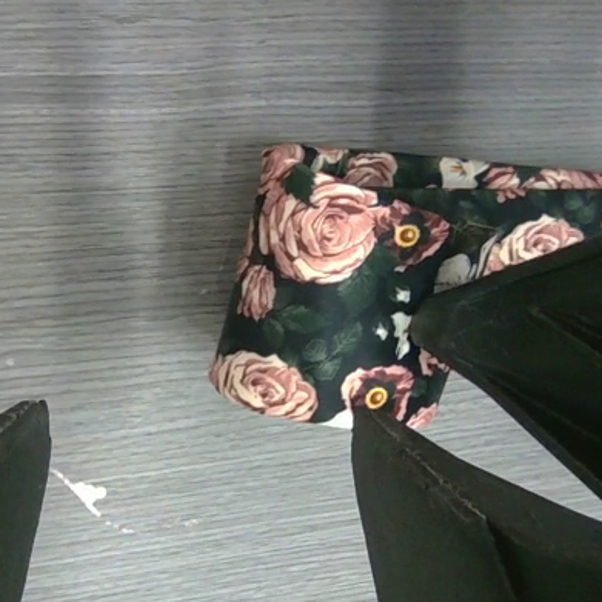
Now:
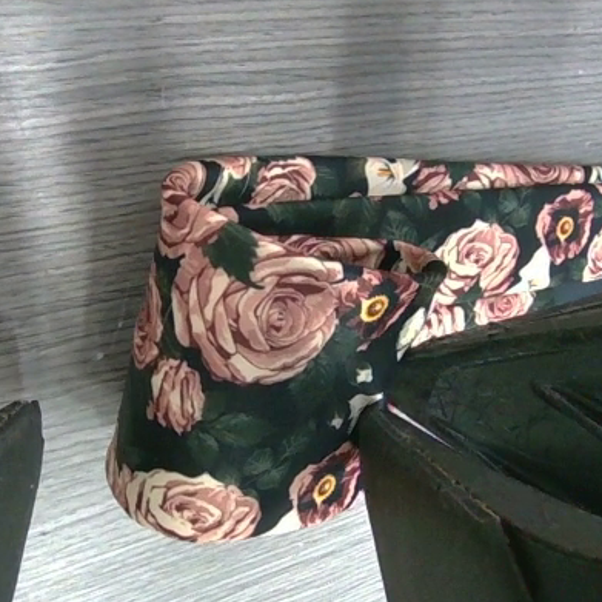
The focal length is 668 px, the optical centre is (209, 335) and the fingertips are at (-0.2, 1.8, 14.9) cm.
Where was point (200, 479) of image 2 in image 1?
[270, 359]
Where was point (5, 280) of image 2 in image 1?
[140, 222]
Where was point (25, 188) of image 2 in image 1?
[159, 156]
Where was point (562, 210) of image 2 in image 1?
out of view
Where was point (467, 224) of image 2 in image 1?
[534, 217]
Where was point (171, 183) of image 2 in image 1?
[271, 151]
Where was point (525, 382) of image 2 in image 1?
[518, 308]
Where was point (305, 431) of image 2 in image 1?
[353, 332]
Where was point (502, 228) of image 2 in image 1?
[569, 224]
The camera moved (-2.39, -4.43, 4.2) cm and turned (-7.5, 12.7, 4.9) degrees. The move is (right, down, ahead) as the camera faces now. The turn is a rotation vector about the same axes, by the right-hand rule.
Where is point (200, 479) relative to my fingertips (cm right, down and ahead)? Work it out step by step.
Same point in image 1: (270, 359)
Lens distortion: small
With the camera's turn undone = (270, 359) rotated by (7.5, -12.7, -4.9) degrees = (119, 272)
Shift in y = 272 - 479 = -207 px
Pixels from centre = 272 - 335 = -63 px
Depth = (focal length × move down - pixels from centre × move ahead) / shift = (668 × (-4.43) - (-63) × 4.2) / (-207) = (-2959.24 - (-264.6)) / (-207) = -2694.64 / (-207) = 13.0 cm
Right of the camera = (x - centre x) × depth / focal length = (200 - 209) × 13.0 / 668 = -0.2 cm
Down from the camera = (y - centre y) × depth / focal length = (479 - 335) × 13.0 / 668 = 2.8 cm
From the fingertips = (right, down, depth) - fingertips = (-0.2, 2.8, 13.0) - (-0.2, 1.8, 14.9) = (0.0, 1.0, -1.9) cm
If I closed now, would that point be between the fingertips? yes
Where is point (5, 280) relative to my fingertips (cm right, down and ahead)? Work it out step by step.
Same point in image 1: (140, 222)
Lens distortion: small
With the camera's turn undone = (140, 222) rotated by (7.5, -12.7, -4.9) degrees = (-35, 134)
Shift in y = 134 - 280 = -146 px
Pixels from centre = 134 - 335 = -201 px
Depth = (focal length × move down - pixels from centre × move ahead) / shift = (668 × (-4.43) - (-201) × 4.2) / (-146) = (-2959.24 - (-844.2)) / (-146) = -2115.04 / (-146) = 14.5 cm
Right of the camera = (x - centre x) × depth / focal length = (5 - 209) × 14.5 / 668 = -4.4 cm
Down from the camera = (y - centre y) × depth / focal length = (280 - 335) × 14.5 / 668 = -1.2 cm
From the fingertips = (right, down, depth) - fingertips = (-4.4, -1.2, 14.5) - (-0.2, 1.8, 14.9) = (-4.2, -3.0, -0.4) cm
If I closed now, would that point be between the fingertips? no
